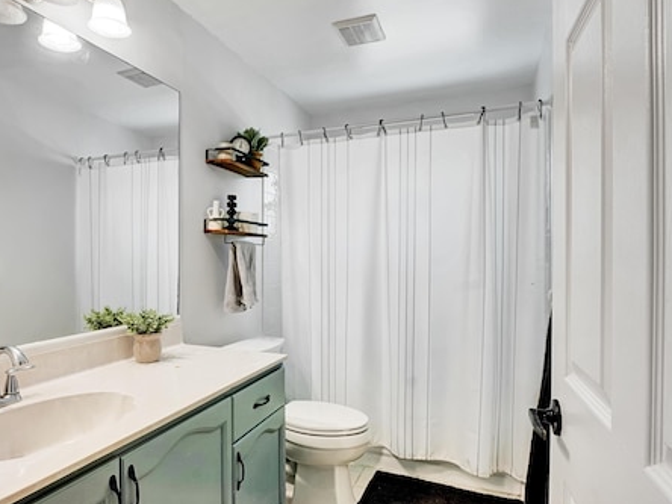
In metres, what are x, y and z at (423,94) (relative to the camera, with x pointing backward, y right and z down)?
(-3.31, 0.62, -1.14)

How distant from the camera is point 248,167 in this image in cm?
247

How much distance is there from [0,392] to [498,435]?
2.24 m

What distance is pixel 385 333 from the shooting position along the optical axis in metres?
2.60

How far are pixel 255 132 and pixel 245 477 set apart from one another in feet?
5.71

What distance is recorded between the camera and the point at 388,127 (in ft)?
8.82

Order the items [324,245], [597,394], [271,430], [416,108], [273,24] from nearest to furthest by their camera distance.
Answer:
[597,394] < [271,430] < [273,24] < [324,245] < [416,108]

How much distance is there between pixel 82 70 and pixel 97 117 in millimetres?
171

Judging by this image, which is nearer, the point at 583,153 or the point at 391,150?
the point at 583,153

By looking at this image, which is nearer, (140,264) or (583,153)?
(583,153)

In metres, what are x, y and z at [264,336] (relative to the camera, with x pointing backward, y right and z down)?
(-2.81, -0.46, 0.54)

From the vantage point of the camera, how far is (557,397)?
102 cm

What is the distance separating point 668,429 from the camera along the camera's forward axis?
0.51 m

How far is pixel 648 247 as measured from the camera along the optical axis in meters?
0.56

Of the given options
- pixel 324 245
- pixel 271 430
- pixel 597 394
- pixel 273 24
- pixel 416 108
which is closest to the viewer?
pixel 597 394

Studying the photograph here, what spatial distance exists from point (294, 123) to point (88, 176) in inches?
78.1

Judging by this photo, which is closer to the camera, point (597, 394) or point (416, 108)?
point (597, 394)

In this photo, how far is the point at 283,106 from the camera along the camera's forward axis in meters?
3.18

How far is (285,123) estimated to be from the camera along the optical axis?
10.5 feet

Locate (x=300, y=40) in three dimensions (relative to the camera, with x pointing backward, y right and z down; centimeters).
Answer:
(-243, -20, -115)

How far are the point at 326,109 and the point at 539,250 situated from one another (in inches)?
77.9

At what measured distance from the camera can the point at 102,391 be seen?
1.31 meters

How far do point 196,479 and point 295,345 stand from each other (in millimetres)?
1505
